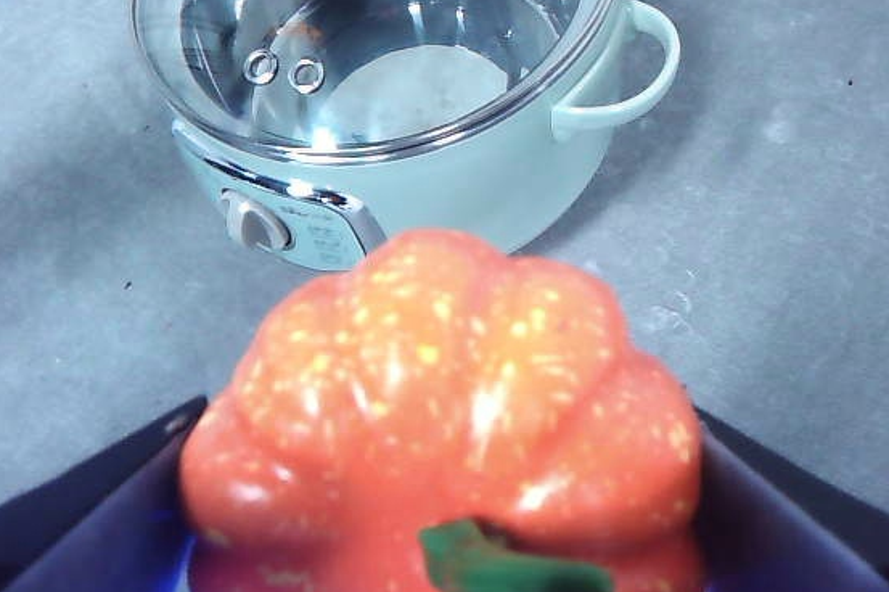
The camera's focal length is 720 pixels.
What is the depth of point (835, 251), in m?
0.403
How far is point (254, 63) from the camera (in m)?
0.428
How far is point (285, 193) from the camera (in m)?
0.331
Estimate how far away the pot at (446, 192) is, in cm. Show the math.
Physical span ≈ 23.5 cm
Opposite edges: (159, 81), (672, 81)
Apparent span = 672 - 159 = 513 px
Distance = focal length × physical span / apparent span = 720 × 23.5 / 513 = 33.0 cm
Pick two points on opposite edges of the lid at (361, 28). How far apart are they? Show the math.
Physical span ≈ 22.1 cm
Opposite edges: (143, 51), (611, 2)
Apparent span = √((611 - 143)² + (51 - 2)²) = 471 px
